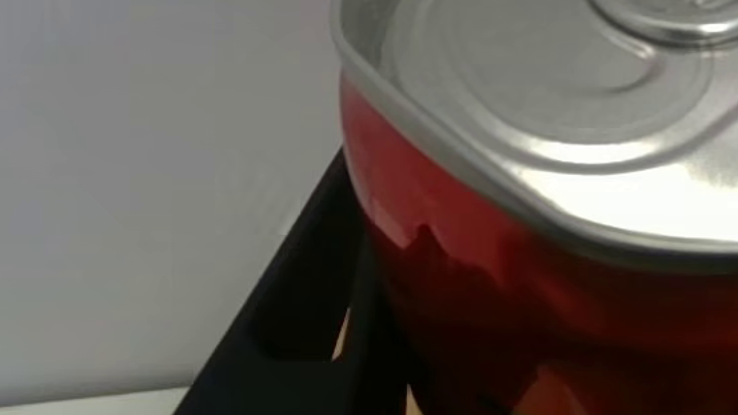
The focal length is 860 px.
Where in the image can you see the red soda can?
[678,306]

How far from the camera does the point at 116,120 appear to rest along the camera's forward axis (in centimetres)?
22.6

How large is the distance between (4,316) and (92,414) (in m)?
0.044

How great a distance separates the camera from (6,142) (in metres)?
0.235

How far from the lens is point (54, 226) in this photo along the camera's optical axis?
0.845 ft

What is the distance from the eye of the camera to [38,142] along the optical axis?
23.4 centimetres

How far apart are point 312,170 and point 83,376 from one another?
5.01 inches

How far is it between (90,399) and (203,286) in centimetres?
7.0

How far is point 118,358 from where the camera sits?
303mm

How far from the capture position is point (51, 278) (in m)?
0.275

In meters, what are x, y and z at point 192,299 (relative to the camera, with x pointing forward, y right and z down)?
(0.278, -0.050, 0.027)

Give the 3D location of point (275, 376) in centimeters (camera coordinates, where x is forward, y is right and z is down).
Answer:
(8.7, -0.8, 1.6)

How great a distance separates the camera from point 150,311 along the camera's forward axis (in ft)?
0.932

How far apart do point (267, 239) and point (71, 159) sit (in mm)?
54

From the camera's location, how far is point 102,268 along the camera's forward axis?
0.270 m
